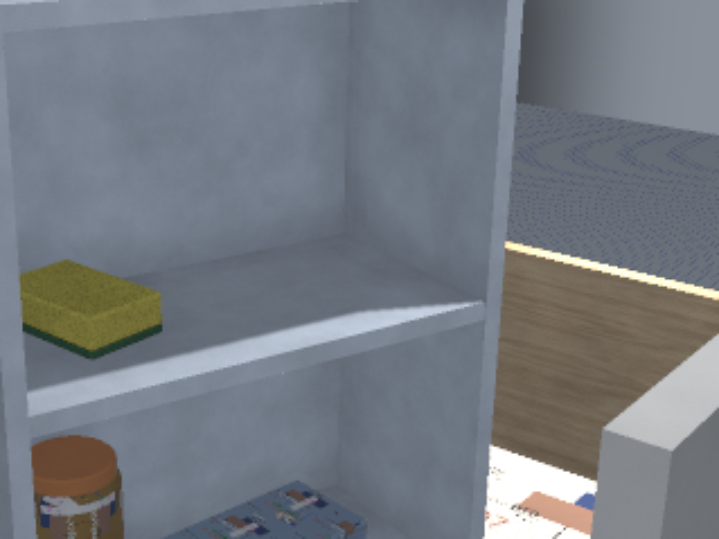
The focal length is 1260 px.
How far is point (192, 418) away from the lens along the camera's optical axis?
1.078 metres

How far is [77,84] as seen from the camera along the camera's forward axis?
923mm

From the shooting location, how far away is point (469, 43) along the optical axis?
93.3cm

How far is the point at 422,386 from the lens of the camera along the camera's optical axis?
1.059 metres

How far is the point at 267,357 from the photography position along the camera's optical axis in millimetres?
862

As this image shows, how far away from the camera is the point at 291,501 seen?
3.581 feet

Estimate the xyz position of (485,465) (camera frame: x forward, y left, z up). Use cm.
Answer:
(102.8, -10.1, -15.8)

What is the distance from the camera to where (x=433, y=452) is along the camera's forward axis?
106.3cm

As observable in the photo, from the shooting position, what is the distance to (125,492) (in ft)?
3.476

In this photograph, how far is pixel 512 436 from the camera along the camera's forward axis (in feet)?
4.627
